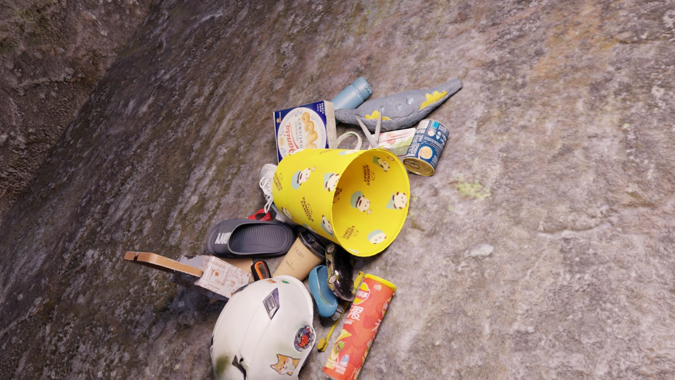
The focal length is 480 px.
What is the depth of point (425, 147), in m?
1.075
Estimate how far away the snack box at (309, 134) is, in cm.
132.4
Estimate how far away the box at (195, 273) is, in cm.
117.3
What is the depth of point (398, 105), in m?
1.183
